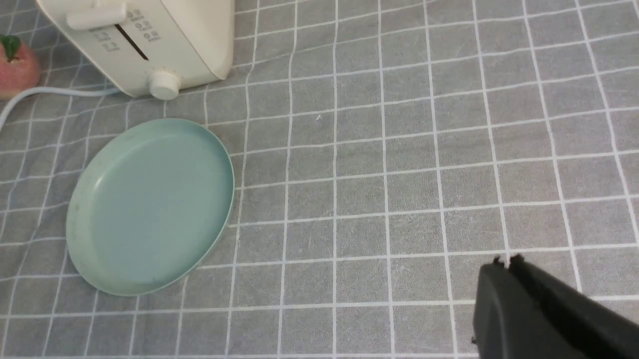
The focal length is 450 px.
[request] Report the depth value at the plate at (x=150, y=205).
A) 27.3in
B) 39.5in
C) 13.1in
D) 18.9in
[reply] D) 18.9in
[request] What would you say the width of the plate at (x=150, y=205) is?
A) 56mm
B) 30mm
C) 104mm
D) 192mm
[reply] D) 192mm
